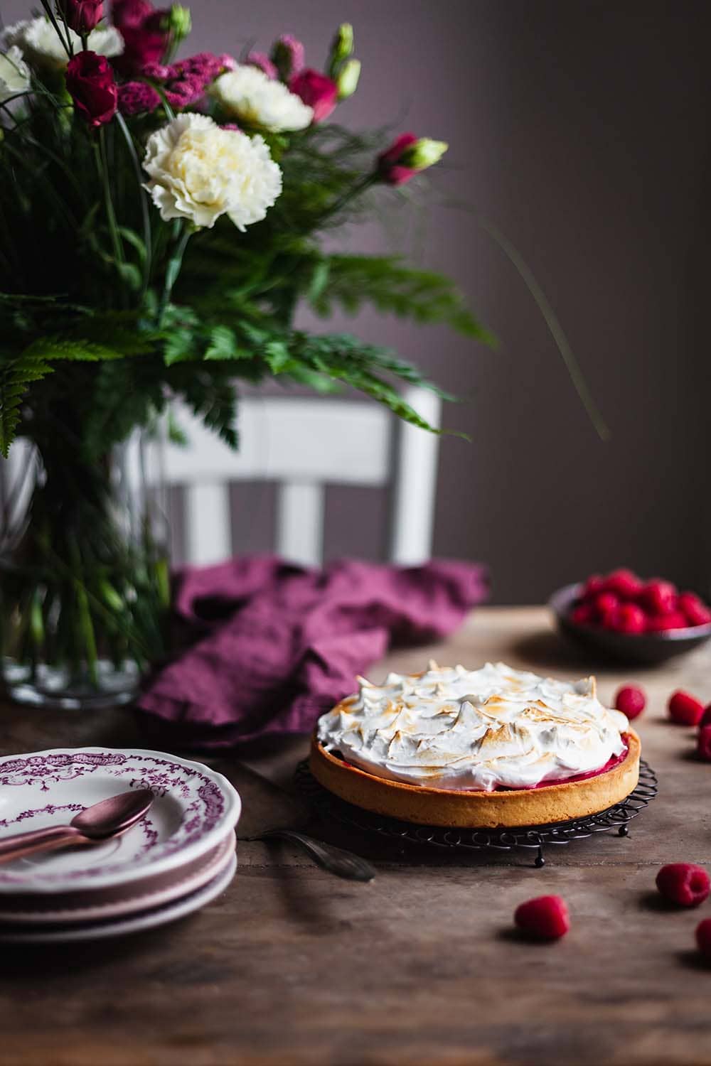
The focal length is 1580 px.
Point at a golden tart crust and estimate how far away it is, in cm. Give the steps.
Pixel: (472, 799)
Opposite edges: (313, 774), (629, 793)
Size in the image = sqrt((629 - 313)^2 + (793 - 774)^2) = 317 px
Real size ≈ 19.8 cm
Distance from the camera = focal length * real size / size in the image = 1580 * 19.8 / 317 = 98.7 cm
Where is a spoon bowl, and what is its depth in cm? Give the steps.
Pixel: (113, 814)
Opposite edges: (75, 828), (153, 797)
Size in the image = sqrt((153 - 75)^2 + (828 - 797)^2) = 84 px
Real size ≈ 5.1 cm
Distance from the camera = focal length * real size / size in the image = 1580 * 5.1 / 84 = 95.9 cm
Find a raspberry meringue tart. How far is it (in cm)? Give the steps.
Pixel: (476, 748)
Opposite edges: (313, 745), (638, 752)
Size in the image = sqrt((638 - 313)^2 + (752 - 745)^2) = 325 px
Real size ≈ 20.9 cm
Distance from the camera = focal length * real size / size in the image = 1580 * 20.9 / 325 = 101.6 cm
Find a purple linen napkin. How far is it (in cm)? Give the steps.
Pixel: (291, 642)
Opposite edges: (138, 703), (483, 568)
Size in the image = sqrt((483 - 138)^2 + (703 - 568)^2) = 370 px
Real size ≈ 31.7 cm
Distance from the camera = focal length * real size / size in the image = 1580 * 31.7 / 370 = 135.4 cm
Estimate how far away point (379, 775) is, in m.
1.008
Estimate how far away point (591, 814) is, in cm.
100.5
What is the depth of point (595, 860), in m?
1.006
